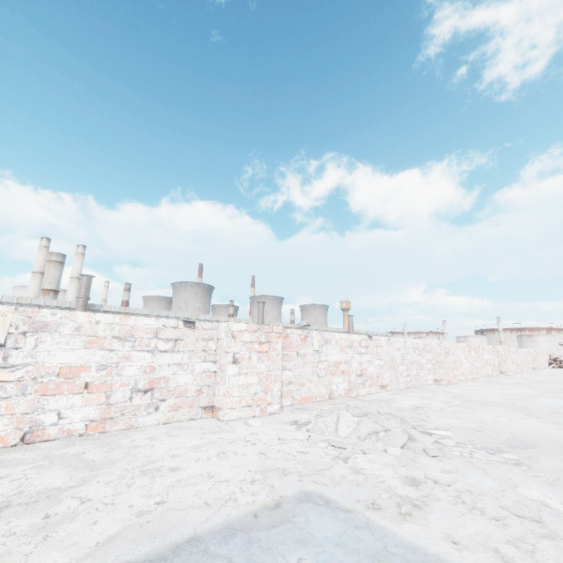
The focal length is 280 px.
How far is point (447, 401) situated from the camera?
345cm

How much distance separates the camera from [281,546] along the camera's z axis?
85 centimetres

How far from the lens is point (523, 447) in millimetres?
1809

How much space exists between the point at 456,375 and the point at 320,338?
3706mm

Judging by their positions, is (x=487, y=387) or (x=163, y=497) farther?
(x=487, y=387)

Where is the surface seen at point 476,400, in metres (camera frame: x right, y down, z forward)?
(2.46, 1.51, 3.56)

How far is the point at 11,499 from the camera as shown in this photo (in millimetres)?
1079

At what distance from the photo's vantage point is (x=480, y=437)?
2000 mm

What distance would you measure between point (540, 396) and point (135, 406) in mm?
5247

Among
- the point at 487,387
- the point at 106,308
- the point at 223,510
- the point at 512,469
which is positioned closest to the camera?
the point at 223,510

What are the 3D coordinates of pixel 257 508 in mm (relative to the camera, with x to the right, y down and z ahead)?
(-91, 849, 1056)

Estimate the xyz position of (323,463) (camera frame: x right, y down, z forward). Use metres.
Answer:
(0.22, 0.96, 1.48)

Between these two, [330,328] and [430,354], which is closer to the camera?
[430,354]

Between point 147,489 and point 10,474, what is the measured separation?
26.9 inches

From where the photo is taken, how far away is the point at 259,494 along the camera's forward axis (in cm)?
115

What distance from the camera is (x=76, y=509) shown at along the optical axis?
40.1 inches

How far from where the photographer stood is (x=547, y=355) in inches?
532

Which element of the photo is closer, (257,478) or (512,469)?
(257,478)

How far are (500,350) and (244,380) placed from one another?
28.9 ft

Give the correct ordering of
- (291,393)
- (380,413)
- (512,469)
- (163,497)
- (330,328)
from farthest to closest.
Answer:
(330,328) > (291,393) > (380,413) > (512,469) > (163,497)

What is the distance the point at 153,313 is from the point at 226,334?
20.1m

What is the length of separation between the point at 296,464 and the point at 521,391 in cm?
502

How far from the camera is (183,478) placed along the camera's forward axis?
4.18 feet
